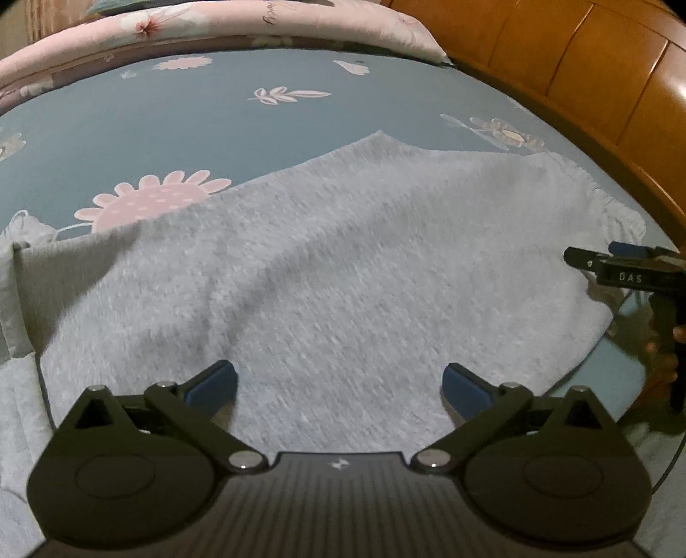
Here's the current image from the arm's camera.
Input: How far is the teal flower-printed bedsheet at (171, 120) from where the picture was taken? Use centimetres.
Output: 32
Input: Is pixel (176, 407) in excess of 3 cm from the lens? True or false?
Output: true
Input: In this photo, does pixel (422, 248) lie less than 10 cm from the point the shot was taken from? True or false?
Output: false
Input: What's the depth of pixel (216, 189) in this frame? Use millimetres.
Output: 234
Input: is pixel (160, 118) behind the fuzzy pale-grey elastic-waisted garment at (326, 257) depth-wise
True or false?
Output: true
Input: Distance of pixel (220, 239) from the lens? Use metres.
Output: 0.19
